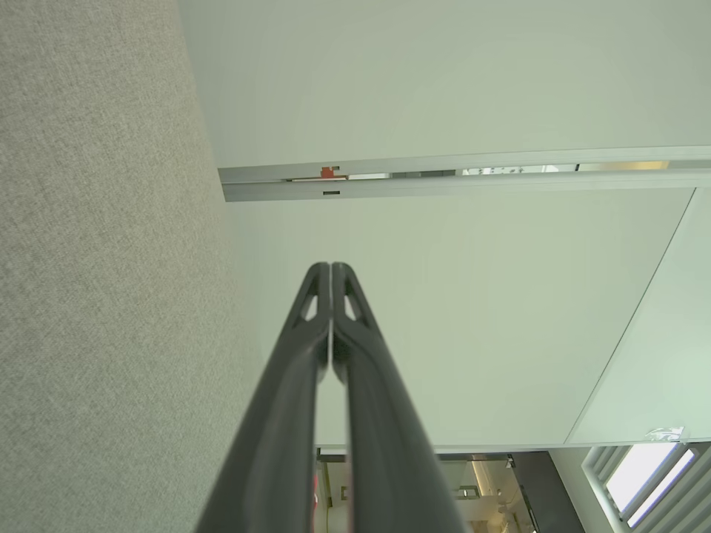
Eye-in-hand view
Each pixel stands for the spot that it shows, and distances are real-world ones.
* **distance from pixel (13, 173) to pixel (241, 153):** 23.1 in
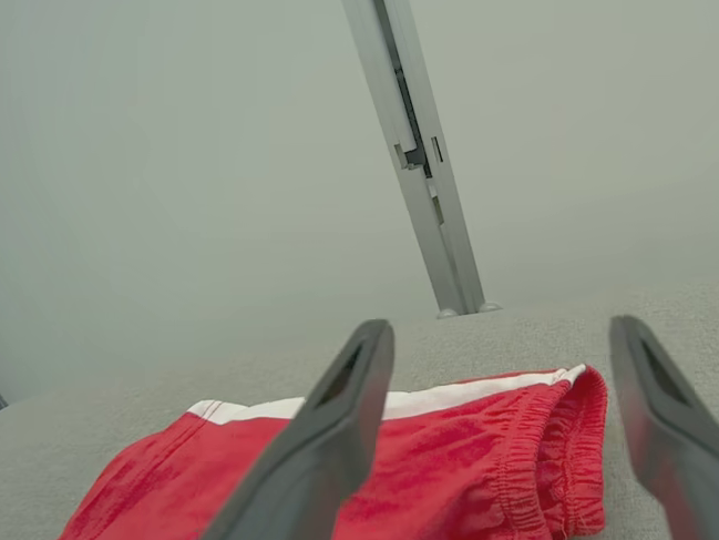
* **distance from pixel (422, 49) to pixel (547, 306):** 15.8 in
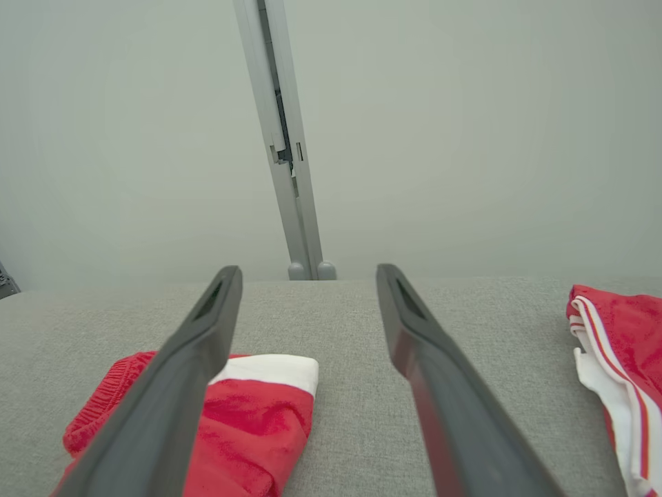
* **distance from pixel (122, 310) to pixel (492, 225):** 25.1 in
